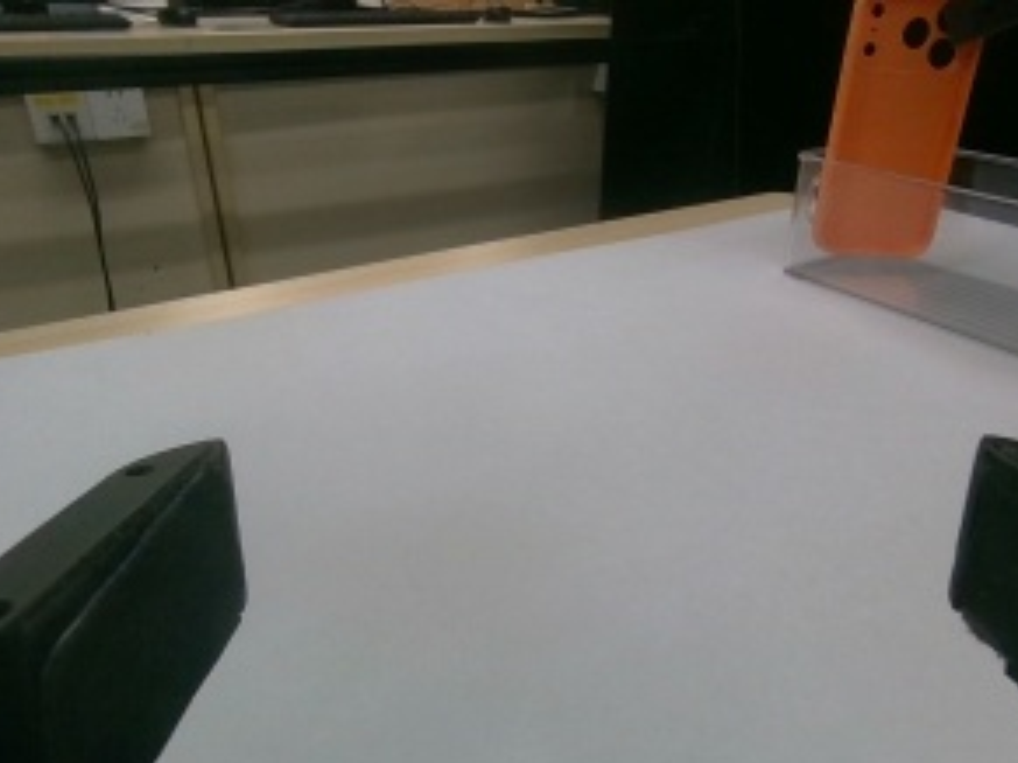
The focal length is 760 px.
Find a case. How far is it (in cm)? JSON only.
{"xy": [890, 134], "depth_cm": 45.3}
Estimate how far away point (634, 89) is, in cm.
141.9
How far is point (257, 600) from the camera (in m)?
0.23
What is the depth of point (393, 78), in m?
1.51
